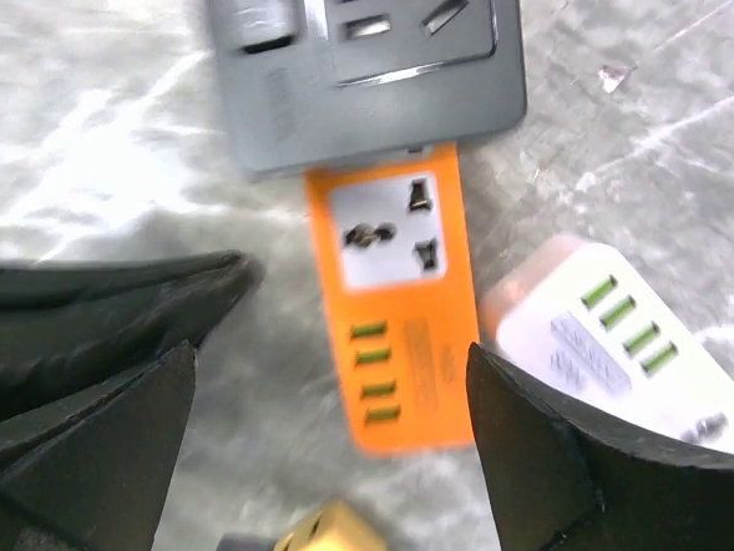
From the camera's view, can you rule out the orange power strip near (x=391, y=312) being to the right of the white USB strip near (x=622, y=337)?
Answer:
yes
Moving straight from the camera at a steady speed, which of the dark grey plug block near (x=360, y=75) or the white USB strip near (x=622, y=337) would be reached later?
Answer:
the white USB strip
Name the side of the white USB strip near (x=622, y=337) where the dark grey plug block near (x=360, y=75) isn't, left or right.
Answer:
right
